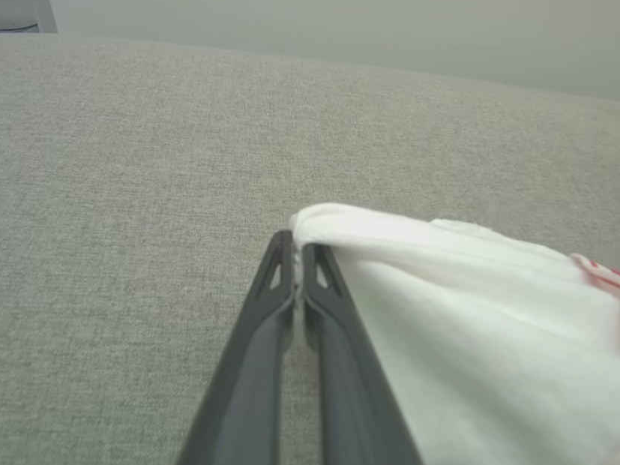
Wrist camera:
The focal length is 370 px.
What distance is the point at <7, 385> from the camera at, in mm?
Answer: roughly 117 mm
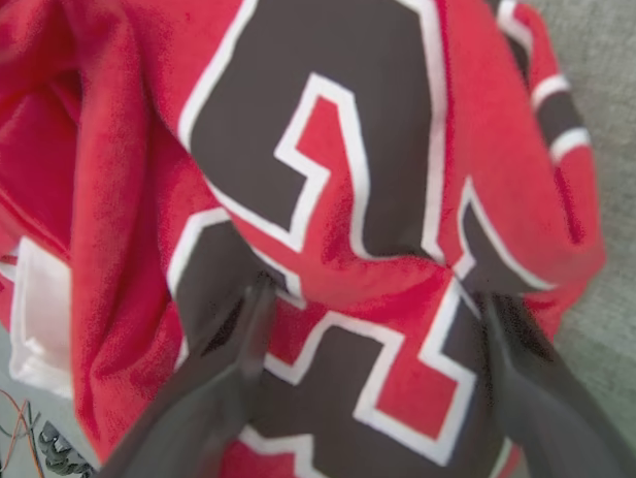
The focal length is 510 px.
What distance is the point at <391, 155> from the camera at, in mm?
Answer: roughly 80 mm
